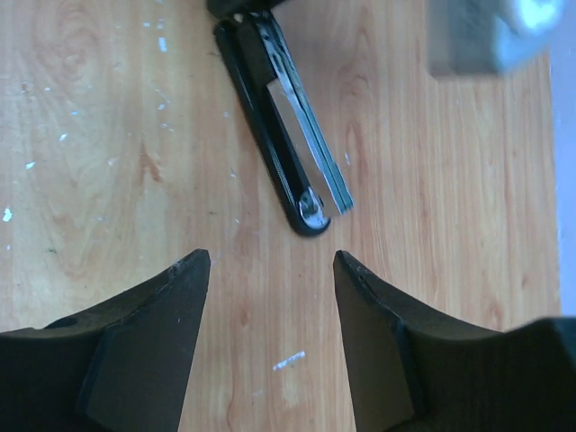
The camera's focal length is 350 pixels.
Question: I need to know: is the spot at column 251, row 386 over 500 mm from the camera?
Answer: no

Question: The spot at column 243, row 274 to the spot at column 251, row 386, how far (millimetres)?
Answer: approx. 74 mm

Question: How much distance separates the camera from the spot at column 319, row 290 (millimetres)?
Answer: approx. 259 mm

Question: Need depth of the spot at column 468, row 122 from the camera. (in millimetres)
Answer: approx. 363 mm

Question: Quick check: how far is the spot at column 319, row 290 from the spot at column 254, row 353 (millimetres)?
Answer: approx. 64 mm

Question: From where this photo was taken, how far away is the spot at column 339, row 401 (millimetres)?
Answer: approx. 264 mm

Question: What distance is there between the spot at column 339, row 401 and the spot at column 468, row 122 (millimetres)?
Answer: approx. 298 mm

